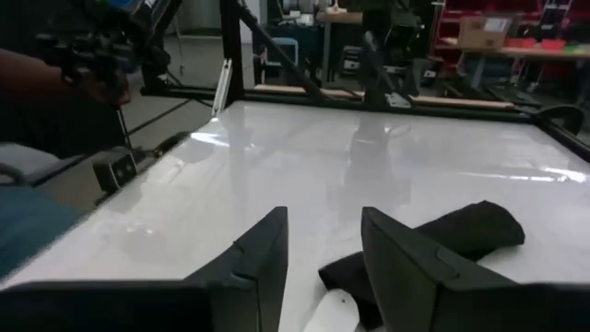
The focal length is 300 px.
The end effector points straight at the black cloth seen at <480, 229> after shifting 0.18 meters right and 0.11 meters down.
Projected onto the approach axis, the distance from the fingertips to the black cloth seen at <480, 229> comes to 0.17 meters.
